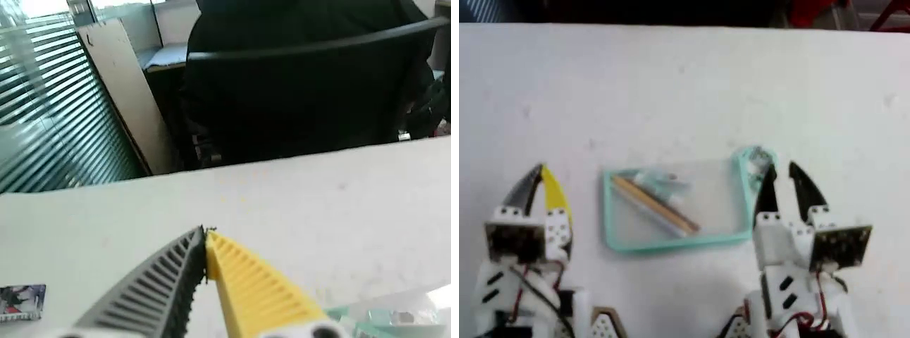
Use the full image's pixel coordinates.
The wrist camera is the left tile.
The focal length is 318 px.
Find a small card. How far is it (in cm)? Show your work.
Pixel: (21, 297)
Edge pixels: (22, 285), (22, 319)
Size in pixels = 319 - 285 = 34 px
True size ≈ 4.0 cm
Depth = focal length * true size / size in pixels = 318 * 4.0 / 34 = 37.4 cm
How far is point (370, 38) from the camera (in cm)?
53.7
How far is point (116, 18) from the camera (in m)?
1.263
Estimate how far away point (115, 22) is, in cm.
124.4
